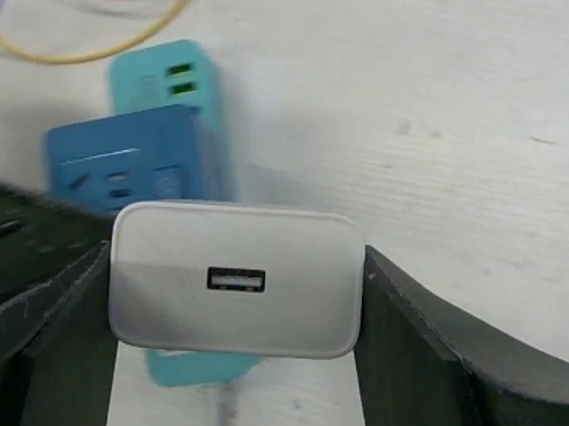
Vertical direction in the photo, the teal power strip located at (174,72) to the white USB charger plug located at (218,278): down.
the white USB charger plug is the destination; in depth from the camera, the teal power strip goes closer
